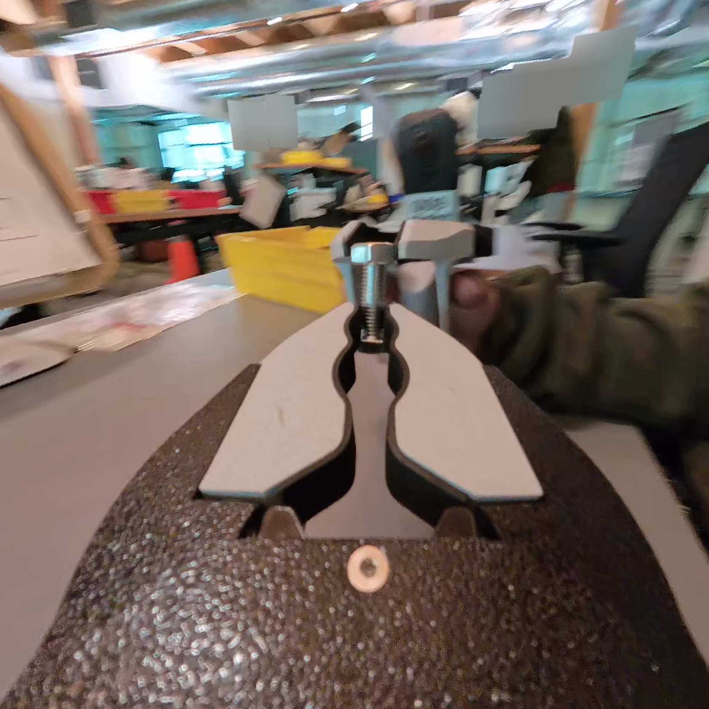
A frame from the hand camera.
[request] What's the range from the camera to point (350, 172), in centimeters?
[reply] 366.4 centimeters.
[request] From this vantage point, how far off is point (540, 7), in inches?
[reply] 153.5 inches.
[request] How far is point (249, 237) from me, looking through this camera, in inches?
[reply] 26.0 inches.
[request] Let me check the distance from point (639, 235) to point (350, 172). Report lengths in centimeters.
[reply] 328.2 centimeters.
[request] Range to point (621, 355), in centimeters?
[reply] 25.9 centimeters.
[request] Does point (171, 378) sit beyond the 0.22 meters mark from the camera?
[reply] Yes.
